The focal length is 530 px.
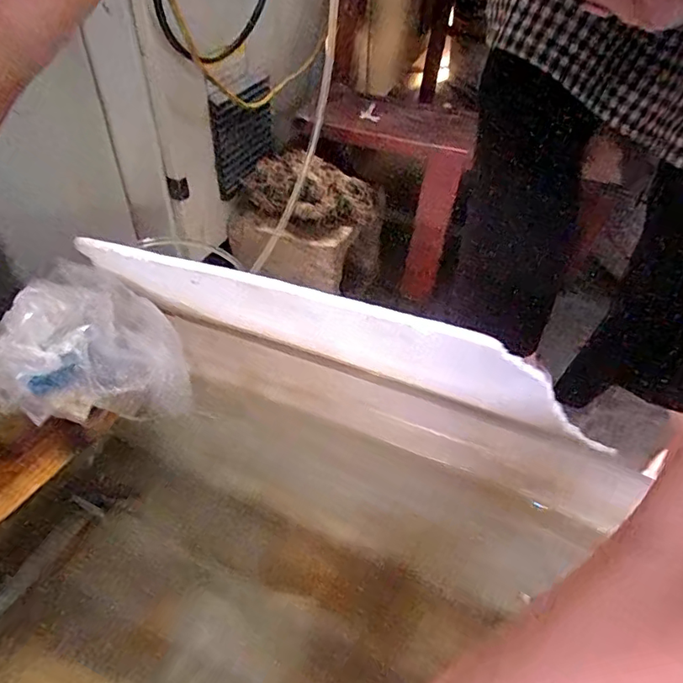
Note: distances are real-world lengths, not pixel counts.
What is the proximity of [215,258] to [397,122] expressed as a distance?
37.9cm

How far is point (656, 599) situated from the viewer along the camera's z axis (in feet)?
0.600

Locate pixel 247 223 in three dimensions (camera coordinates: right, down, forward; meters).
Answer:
(-0.141, -0.177, 0.799)

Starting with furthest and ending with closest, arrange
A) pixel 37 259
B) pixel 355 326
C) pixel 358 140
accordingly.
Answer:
pixel 358 140 → pixel 37 259 → pixel 355 326

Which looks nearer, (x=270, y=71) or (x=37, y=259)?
(x=37, y=259)

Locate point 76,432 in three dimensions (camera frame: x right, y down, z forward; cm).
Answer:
(-24.8, 8.5, 49.8)

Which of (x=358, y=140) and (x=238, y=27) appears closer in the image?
(x=238, y=27)

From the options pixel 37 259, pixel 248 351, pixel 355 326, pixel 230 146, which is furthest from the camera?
pixel 230 146

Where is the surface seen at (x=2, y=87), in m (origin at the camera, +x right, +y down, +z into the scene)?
(-0.191, -0.143, 0.300)

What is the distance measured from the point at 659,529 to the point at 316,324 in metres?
0.328

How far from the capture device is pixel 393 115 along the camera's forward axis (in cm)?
88.7

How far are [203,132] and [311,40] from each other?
0.274m

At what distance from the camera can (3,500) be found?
0.454 metres

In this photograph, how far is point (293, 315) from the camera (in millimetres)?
473

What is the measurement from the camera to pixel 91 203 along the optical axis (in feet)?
2.328

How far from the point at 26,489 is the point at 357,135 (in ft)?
2.306

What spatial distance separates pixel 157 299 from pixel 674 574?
50.3cm

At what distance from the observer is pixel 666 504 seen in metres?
0.196

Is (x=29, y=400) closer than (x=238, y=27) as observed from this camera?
Yes

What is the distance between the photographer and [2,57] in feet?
0.940

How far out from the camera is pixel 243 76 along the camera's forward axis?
28.84 inches

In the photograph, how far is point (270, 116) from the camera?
0.815 metres

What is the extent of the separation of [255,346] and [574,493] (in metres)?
0.321
